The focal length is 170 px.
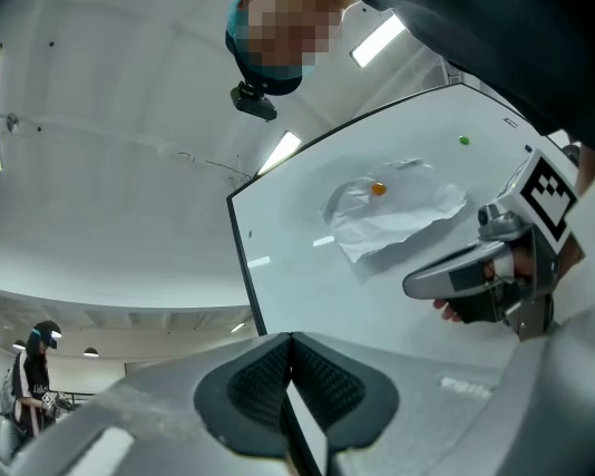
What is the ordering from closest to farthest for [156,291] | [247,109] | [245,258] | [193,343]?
[247,109], [245,258], [156,291], [193,343]

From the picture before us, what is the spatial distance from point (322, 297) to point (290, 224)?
0.621ft

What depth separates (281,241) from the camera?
0.40 metres

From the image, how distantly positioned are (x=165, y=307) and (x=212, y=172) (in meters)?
2.06

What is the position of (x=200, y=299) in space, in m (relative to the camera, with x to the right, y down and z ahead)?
(-1.525, 0.965, 2.290)

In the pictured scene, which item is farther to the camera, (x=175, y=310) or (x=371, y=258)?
(x=175, y=310)

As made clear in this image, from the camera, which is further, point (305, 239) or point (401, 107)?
point (401, 107)

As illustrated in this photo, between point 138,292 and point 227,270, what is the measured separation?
1.51 metres

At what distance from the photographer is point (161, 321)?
2699mm

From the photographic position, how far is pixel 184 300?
2.12 meters

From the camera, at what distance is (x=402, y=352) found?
0.22m

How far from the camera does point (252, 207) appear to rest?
0.49 meters

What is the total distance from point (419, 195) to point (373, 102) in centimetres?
298.4

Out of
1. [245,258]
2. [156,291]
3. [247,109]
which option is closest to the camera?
[247,109]

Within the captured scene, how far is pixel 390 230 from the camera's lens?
0.962 ft

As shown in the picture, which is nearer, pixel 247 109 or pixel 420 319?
pixel 420 319

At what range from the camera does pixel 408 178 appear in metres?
0.35

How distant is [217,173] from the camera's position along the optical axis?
215.5 cm

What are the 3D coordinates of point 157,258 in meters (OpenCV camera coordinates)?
(-2.178, 0.300, 2.116)

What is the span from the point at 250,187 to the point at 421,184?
0.48 m

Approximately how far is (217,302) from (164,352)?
83.11 inches

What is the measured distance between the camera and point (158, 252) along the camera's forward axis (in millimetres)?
2167

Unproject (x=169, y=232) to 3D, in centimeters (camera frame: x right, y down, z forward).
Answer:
(-218.8, -11.4, 243.6)
